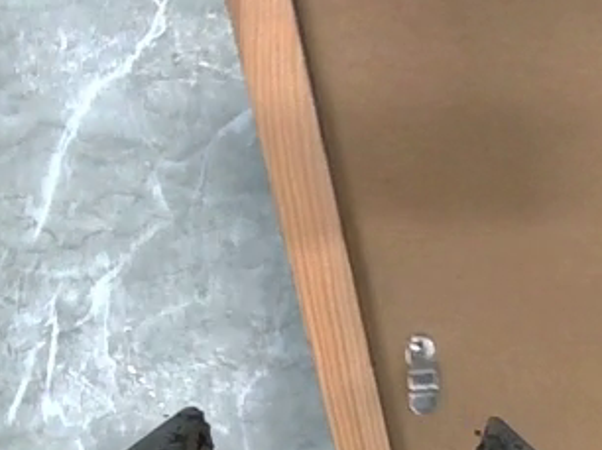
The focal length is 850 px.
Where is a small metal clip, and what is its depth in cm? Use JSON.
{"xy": [420, 350], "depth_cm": 23.3}
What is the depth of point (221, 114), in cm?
21.9
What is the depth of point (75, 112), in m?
0.217
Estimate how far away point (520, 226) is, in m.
0.225
